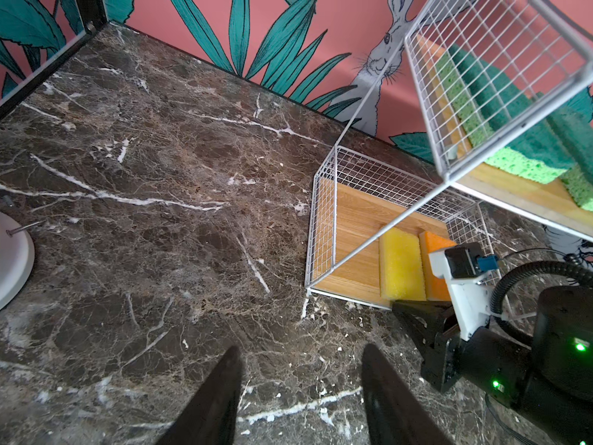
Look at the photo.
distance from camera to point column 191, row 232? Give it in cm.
33.4 cm.

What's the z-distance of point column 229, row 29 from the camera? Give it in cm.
46.9 cm.

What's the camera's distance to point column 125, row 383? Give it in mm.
249 mm.

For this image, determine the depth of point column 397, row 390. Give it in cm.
7.0 cm.

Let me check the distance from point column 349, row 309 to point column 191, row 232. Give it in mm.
243 mm.

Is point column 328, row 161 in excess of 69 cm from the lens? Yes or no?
No.

